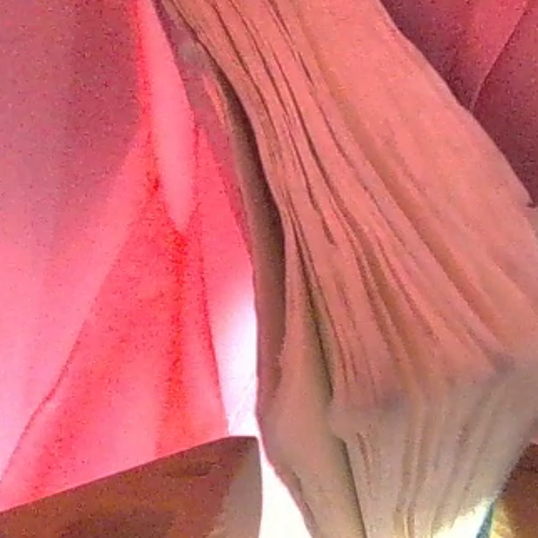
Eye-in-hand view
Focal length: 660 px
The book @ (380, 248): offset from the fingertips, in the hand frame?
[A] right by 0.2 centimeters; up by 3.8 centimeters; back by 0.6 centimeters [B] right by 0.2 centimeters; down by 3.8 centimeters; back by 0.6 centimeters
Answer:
A
